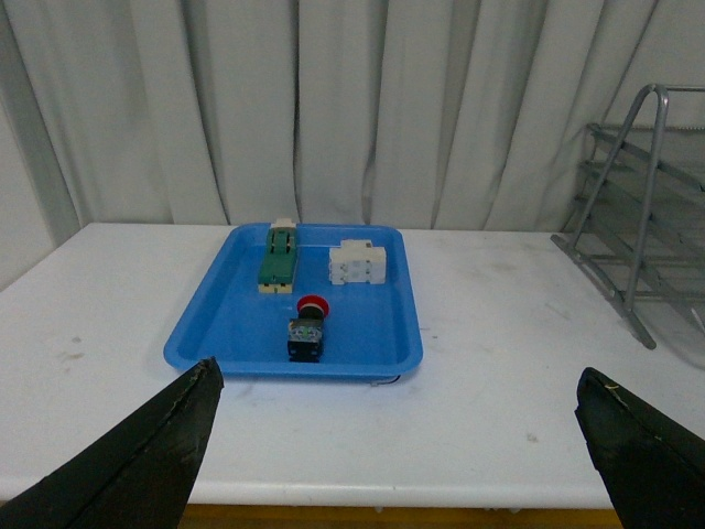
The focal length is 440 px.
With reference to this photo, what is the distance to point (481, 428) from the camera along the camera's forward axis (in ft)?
1.346

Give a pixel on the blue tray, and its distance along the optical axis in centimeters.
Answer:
(220, 331), 52.3 centimeters

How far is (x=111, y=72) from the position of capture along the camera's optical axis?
62.0 centimetres

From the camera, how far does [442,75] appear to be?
611 mm

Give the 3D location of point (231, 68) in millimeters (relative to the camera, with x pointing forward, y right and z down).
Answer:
(611, -168, -282)

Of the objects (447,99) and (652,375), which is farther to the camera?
(447,99)

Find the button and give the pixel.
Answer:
[308,328]

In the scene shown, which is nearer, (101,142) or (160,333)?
(160,333)

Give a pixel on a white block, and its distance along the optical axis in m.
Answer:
(359,265), 0.602 m

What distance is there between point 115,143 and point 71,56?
0.125 meters

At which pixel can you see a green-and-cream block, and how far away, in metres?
(278, 257), 0.624 metres

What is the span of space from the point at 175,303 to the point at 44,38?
40.9cm

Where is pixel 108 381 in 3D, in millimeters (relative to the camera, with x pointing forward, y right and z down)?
(449, -251, 114)

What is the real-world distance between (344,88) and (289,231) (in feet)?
0.723

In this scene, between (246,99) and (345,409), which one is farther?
(246,99)

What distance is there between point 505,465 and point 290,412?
0.653ft

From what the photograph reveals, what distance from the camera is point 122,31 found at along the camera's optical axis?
1.942ft

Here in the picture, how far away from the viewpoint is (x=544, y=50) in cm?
58.4

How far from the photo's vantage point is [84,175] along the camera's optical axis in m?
0.705

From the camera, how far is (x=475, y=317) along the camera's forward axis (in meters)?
0.553

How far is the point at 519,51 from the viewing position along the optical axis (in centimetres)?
60.7
